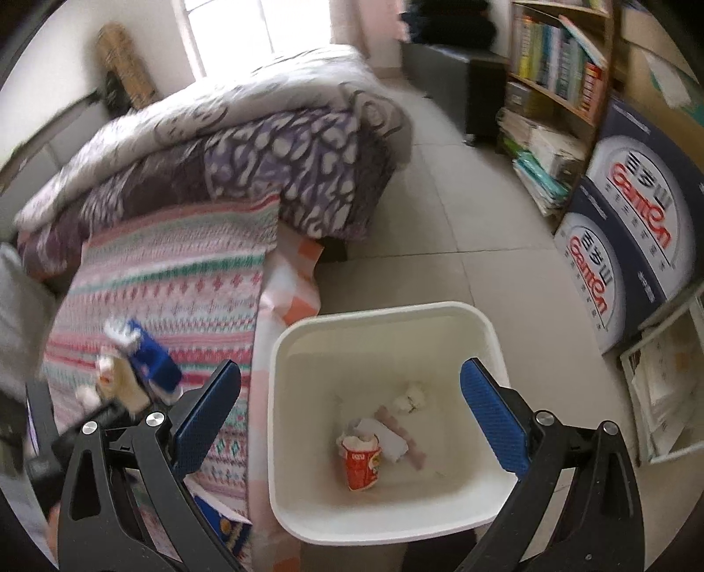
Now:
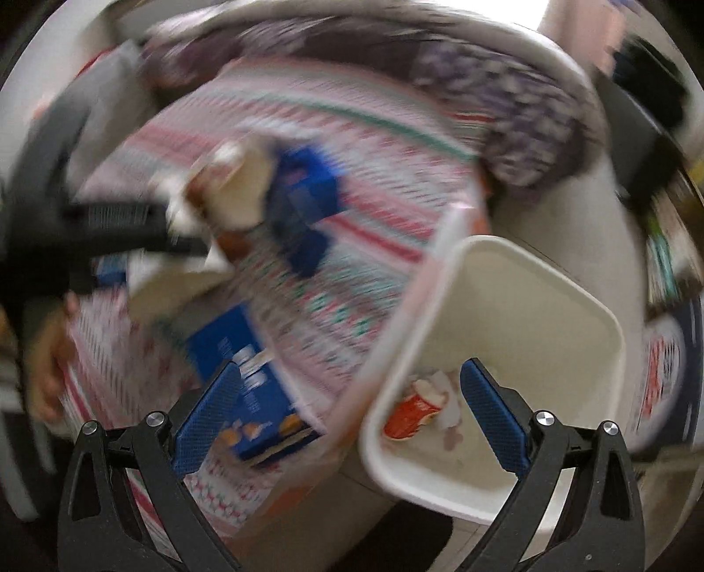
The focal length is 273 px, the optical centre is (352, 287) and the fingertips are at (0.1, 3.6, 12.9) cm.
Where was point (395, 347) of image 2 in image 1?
[262, 452]
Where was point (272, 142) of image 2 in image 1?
[120, 351]
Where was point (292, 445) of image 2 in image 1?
[239, 537]
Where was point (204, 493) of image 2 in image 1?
out of view
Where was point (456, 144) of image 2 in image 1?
[249, 251]
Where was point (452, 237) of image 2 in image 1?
[266, 345]
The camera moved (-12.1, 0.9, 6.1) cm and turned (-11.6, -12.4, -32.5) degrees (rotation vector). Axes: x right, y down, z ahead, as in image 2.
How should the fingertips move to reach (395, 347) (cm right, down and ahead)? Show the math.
Same point in image 1: (262, 452)
Lens distortion: too large to triangulate
Estimated depth ≈ 18.4 cm
Right of the camera ≈ 3.0 cm
Down from the camera ≈ 4.2 cm
Offset = (right, down, depth) - fingertips = (3.0, 4.2, 18.4) - (0.1, 3.6, 12.9) = (2.9, 0.6, 5.5) cm
Between the fingers? no
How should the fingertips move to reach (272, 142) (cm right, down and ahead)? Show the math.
Same point in image 1: (120, 351)
Lens distortion: too large to triangulate
Estimated depth ≈ 18.7 cm
Right of the camera ≈ -6.3 cm
Down from the camera ≈ -11.5 cm
Offset = (right, down, depth) - fingertips = (-6.3, -11.5, 18.7) - (0.1, 3.6, 12.9) = (-6.4, -15.1, 5.8) cm
Between the fingers? no
